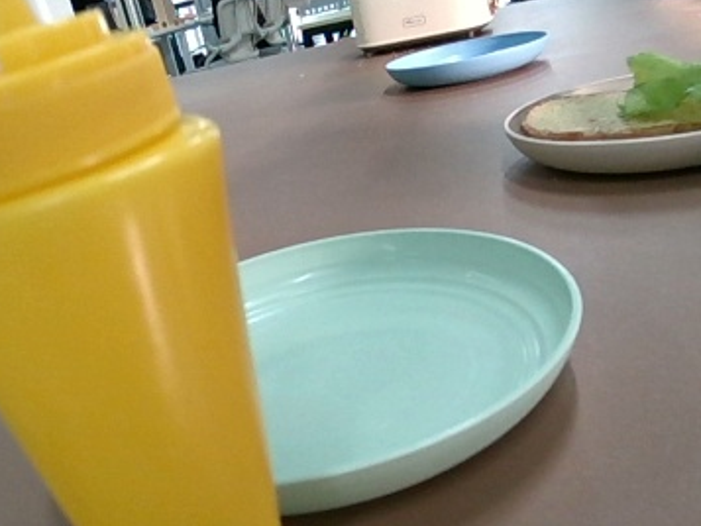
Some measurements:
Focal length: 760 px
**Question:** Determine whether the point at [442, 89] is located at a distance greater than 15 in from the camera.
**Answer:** yep

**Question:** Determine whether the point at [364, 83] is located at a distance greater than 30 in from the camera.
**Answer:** yep

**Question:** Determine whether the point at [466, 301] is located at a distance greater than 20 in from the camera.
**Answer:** nope

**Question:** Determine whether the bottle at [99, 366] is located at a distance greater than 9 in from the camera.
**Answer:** nope

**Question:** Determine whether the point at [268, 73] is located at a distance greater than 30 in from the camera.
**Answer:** yep

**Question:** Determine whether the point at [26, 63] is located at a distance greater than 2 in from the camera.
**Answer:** yep

